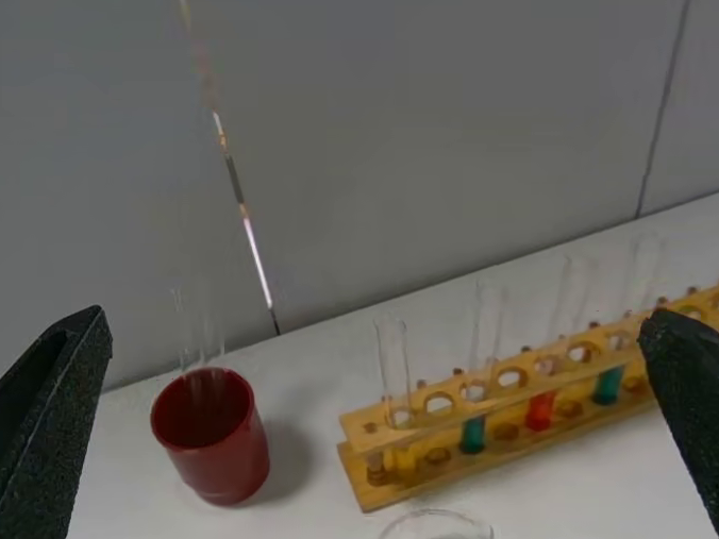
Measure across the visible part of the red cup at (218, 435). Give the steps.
Physical size: about 11.3 cm
Endpoints: (180, 377), (255, 493)
Size in the image = sqrt((255 - 180)^2 + (493 - 377)^2) = 138 px
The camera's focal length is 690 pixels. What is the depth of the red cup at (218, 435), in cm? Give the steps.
Depth = focal length * physical size / size in the image = 690 * 11.3 / 138 = 56.5 cm
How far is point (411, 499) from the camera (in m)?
0.55
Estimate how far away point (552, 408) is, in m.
0.55
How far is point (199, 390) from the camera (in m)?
0.56
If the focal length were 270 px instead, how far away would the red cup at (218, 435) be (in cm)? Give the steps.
Depth = focal length * physical size / size in the image = 270 * 11.3 / 138 = 22.1 cm
